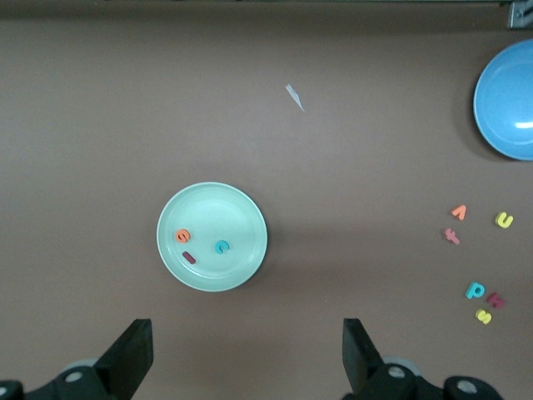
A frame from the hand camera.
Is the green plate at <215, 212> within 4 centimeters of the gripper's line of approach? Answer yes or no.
No.
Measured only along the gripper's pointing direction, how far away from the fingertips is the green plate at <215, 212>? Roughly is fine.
17 inches.
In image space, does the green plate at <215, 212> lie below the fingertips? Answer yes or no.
No.
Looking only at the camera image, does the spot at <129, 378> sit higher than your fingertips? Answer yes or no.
No.
